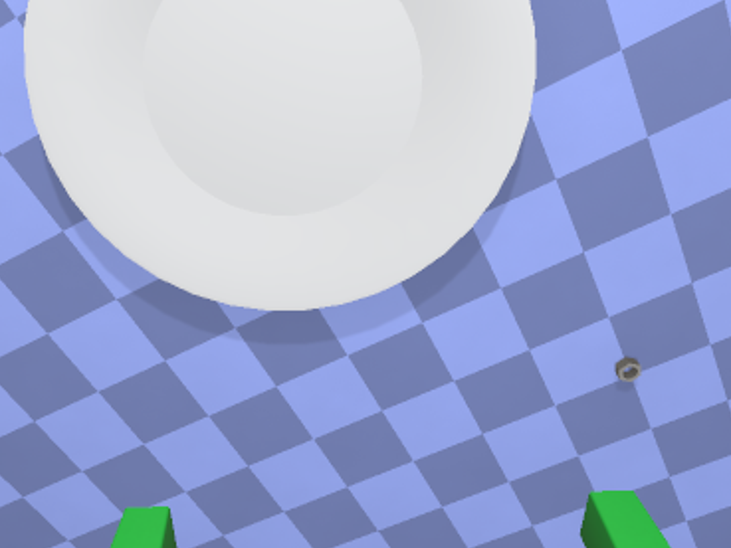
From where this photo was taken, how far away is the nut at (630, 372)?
Around 450 mm.

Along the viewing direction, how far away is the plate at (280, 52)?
Approximately 336 mm.

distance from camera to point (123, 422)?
It's about 441 mm away.

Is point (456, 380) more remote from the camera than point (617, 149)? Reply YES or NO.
YES

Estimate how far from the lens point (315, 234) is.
Estimated at 380 mm.

